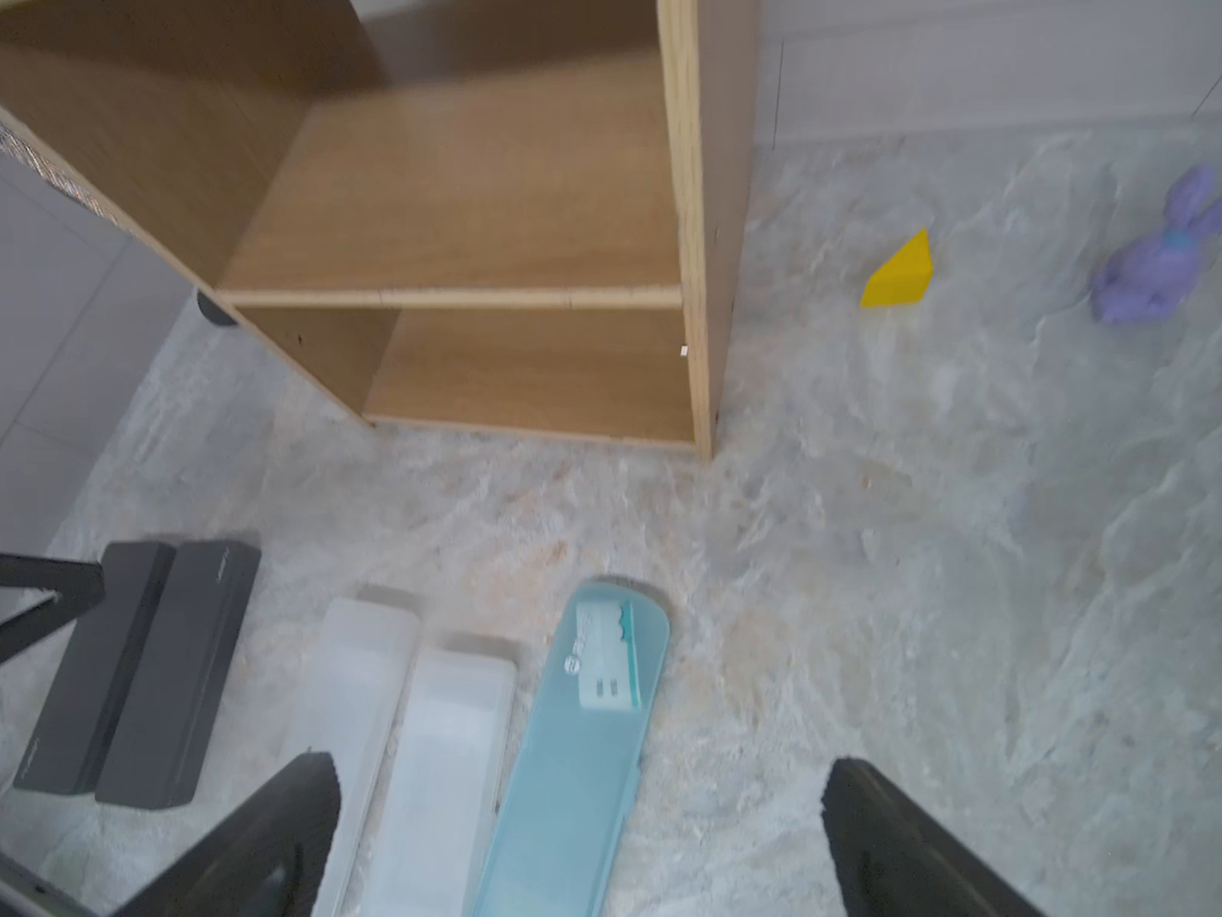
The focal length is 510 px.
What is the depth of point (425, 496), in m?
0.459
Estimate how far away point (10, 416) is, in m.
0.591
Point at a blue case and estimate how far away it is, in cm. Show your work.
Location: (577, 766)
Opposite edges: (521, 744), (638, 778)
Apparent span = √((638 - 521)² + (778 - 744)²) = 122 px
True span ≈ 8.2 cm
Distance = focal length · true span / apparent span = 510 · 8.2 / 122 = 34.3 cm
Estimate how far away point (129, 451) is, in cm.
59.4
